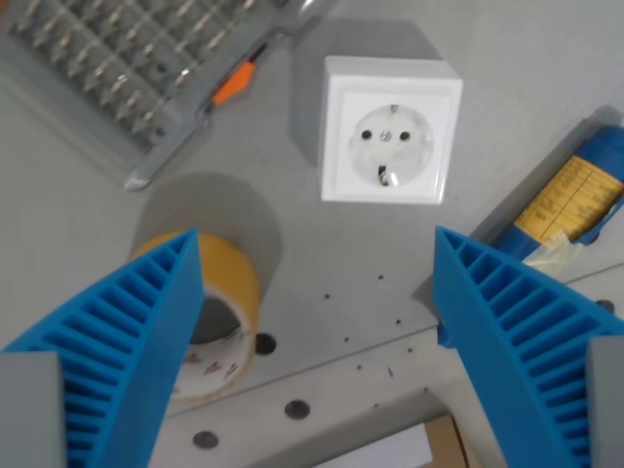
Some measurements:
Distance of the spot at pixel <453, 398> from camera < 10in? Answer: No
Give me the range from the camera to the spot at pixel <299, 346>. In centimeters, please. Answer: 39.1
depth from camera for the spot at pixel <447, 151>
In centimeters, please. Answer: 28.4
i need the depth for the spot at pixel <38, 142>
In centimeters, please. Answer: 32.1
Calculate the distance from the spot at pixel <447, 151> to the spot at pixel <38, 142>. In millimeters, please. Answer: 216
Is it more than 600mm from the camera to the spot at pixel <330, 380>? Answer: No
